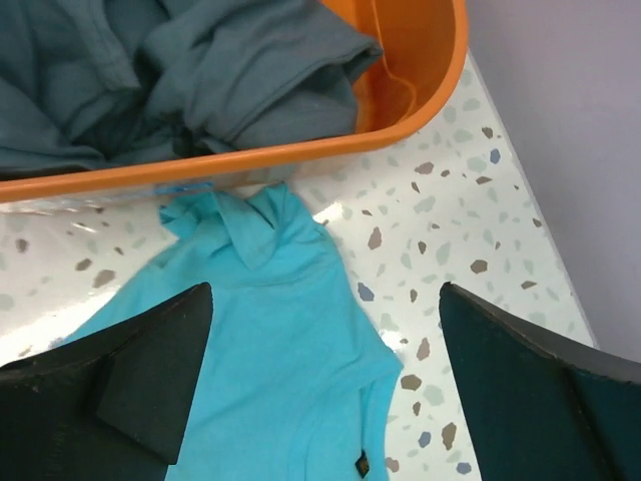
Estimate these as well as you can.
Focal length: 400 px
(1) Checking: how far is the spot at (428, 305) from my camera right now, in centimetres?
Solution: 39.1 cm from the camera.
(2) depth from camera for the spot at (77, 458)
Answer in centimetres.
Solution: Approximately 7.1 cm.
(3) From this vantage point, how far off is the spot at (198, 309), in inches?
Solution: 5.3 in or so.
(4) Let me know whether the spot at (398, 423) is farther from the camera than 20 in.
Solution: nope
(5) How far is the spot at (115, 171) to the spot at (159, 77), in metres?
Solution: Around 0.086 m, point to point.
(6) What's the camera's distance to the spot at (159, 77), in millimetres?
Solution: Roughly 243 mm.
